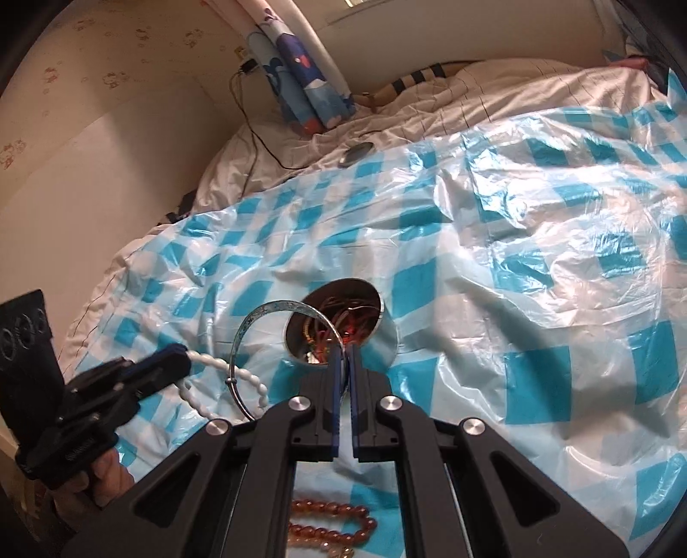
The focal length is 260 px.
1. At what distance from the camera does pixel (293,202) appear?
About 56.7 cm
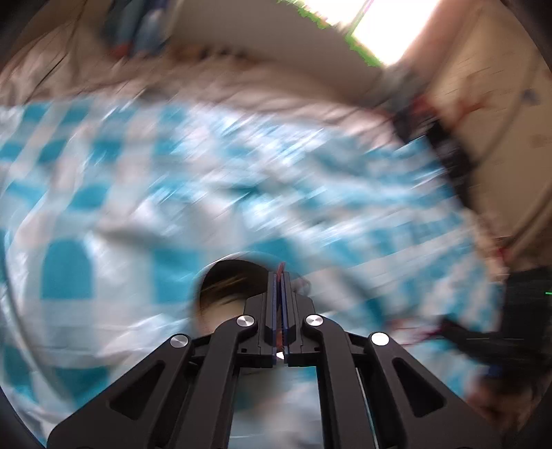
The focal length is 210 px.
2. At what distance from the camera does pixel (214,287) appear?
About 17.2 cm
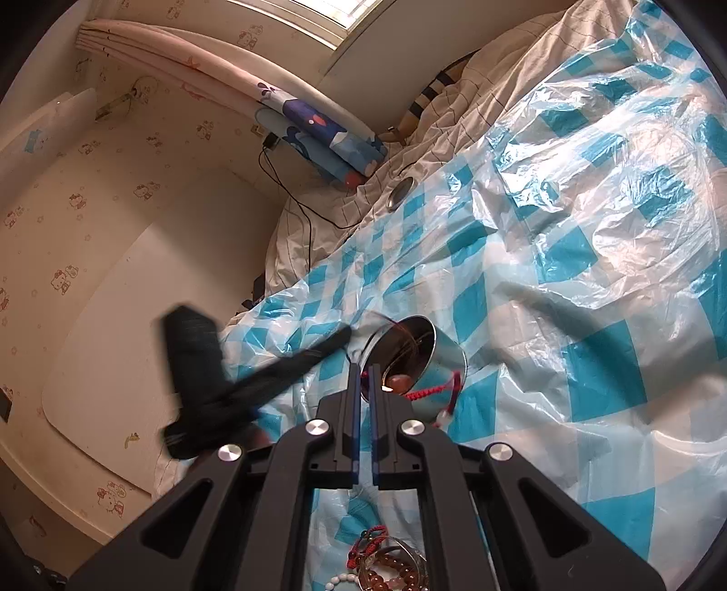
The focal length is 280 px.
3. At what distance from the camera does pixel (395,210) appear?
About 64.2 cm
